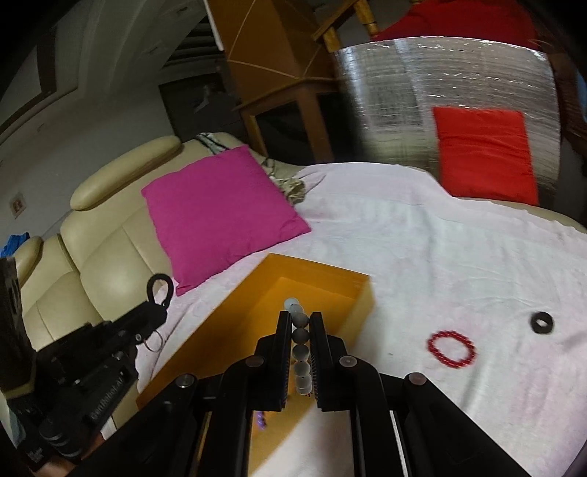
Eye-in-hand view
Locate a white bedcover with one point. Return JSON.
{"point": [422, 257]}
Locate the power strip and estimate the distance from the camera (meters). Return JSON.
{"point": null, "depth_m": null}
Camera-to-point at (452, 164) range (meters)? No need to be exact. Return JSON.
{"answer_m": 0.60}
